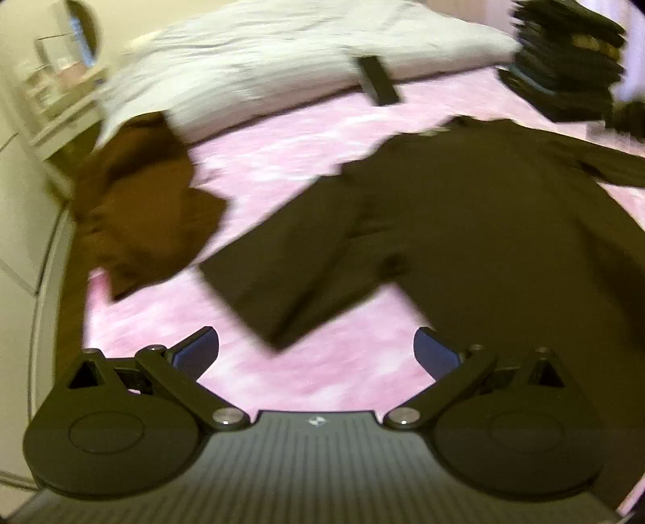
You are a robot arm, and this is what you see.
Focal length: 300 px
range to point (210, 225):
0.425 meters
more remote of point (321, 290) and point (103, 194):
Point (103, 194)
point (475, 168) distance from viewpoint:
0.422 meters
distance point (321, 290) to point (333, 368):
0.087 meters
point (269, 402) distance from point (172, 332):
0.150 meters
